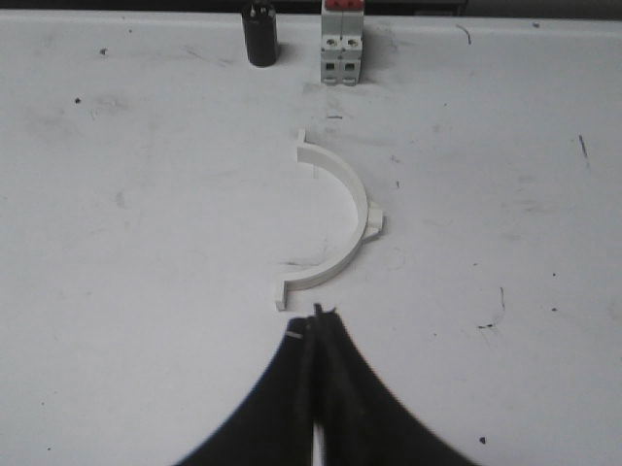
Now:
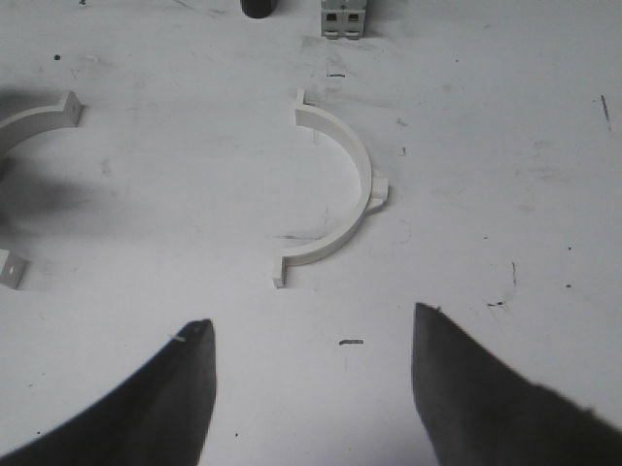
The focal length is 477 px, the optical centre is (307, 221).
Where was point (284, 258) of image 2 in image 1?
[285, 283]
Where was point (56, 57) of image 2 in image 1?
[77, 101]
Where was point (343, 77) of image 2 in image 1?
[341, 118]
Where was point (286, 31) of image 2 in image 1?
[288, 78]
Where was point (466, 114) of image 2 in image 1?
[455, 151]
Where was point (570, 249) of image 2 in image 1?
[554, 275]
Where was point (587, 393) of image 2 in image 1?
[575, 412]
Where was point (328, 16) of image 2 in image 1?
[327, 66]
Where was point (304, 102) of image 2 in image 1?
[305, 140]
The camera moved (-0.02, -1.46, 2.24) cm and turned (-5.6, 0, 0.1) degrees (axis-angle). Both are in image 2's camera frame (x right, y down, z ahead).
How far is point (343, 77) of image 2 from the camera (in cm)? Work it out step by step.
Match in image 1: (341, 118)
Lens distortion: small
Corrected for the turn = (341, 118) rotated by (5.6, 0, -0.1) degrees = (342, 68)
Disparity in y = 68 - 77 = -9 px, too small to triangulate
Depth ≈ 39.3 cm
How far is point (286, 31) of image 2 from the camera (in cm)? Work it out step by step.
Match in image 1: (288, 78)
Lens distortion: small
Corrected for the turn = (288, 78) rotated by (5.6, 0, -0.1) degrees = (287, 26)
Disparity in y = 26 - 31 = -5 px, too small to triangulate
Depth ≈ 41.4 cm
